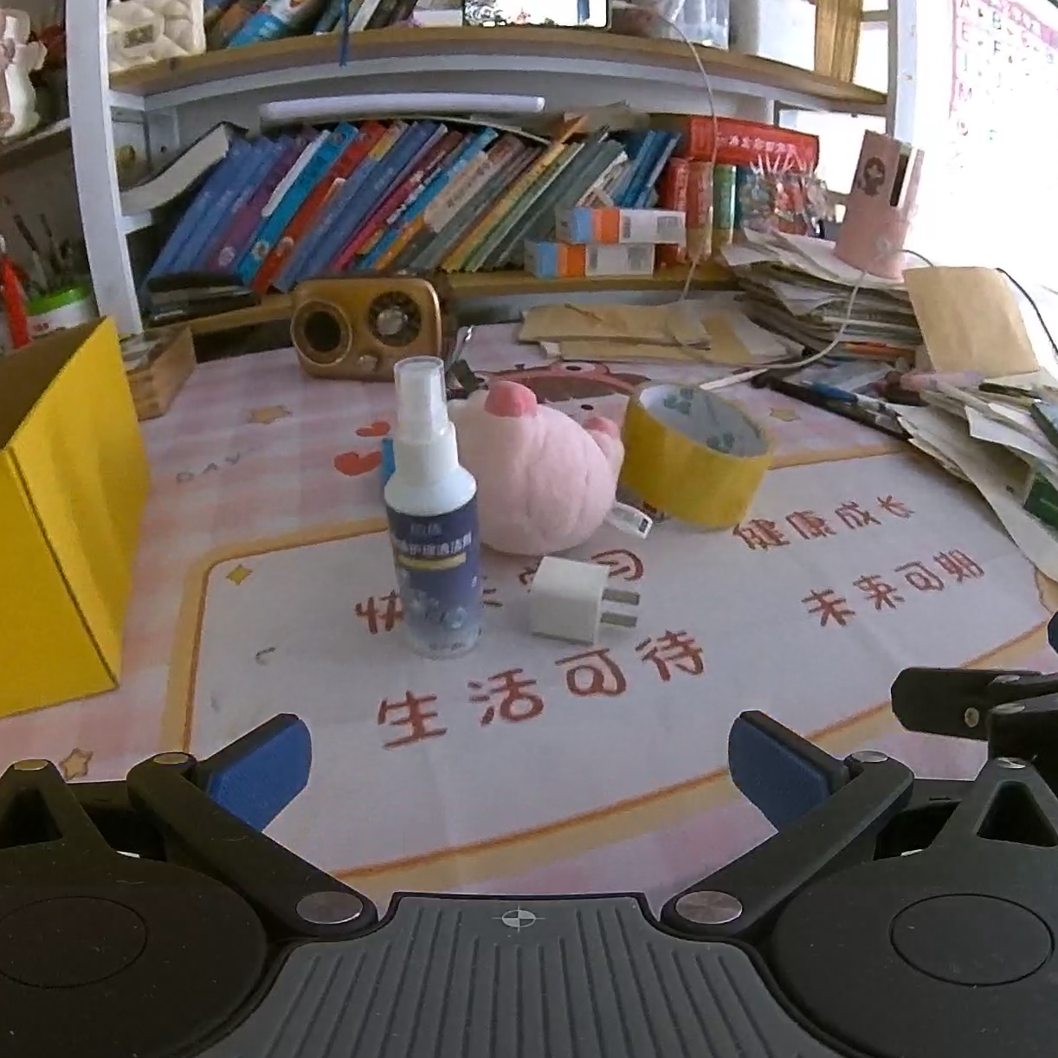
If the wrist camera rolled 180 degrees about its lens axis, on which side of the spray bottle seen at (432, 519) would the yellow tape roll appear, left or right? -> left
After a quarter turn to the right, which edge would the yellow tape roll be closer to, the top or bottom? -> bottom
